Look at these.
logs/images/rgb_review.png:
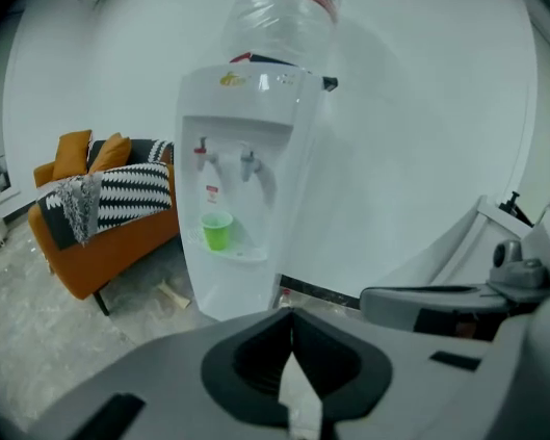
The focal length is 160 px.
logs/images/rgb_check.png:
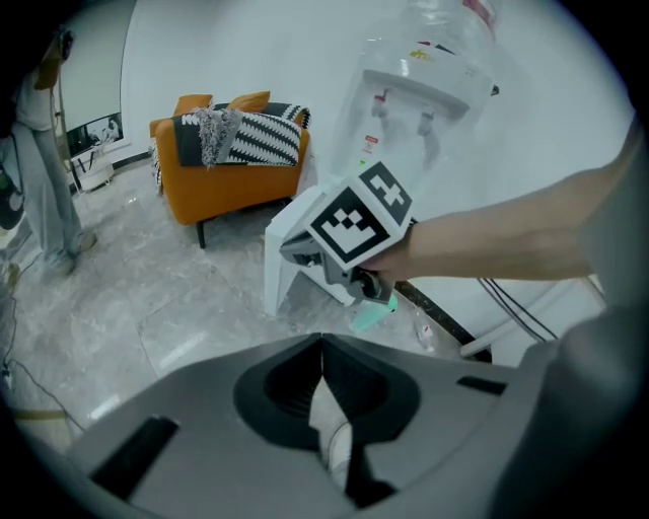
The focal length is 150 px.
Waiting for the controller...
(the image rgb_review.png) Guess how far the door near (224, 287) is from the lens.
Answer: 475 mm
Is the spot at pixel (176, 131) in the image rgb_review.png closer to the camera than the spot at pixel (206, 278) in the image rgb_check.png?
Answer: Yes
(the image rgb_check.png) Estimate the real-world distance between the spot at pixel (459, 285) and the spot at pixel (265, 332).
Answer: 863 mm
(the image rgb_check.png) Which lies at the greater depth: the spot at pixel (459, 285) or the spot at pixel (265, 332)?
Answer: The spot at pixel (459, 285)
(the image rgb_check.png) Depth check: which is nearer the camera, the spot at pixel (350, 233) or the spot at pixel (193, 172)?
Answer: The spot at pixel (350, 233)
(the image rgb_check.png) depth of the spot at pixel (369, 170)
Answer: 113 mm
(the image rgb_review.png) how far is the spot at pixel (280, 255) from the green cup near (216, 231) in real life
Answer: 158 mm
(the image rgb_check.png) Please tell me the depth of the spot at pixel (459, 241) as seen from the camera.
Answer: 110 mm
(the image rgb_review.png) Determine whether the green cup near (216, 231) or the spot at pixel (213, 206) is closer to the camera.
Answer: The green cup near (216, 231)
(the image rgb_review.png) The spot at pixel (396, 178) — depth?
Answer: 461 mm
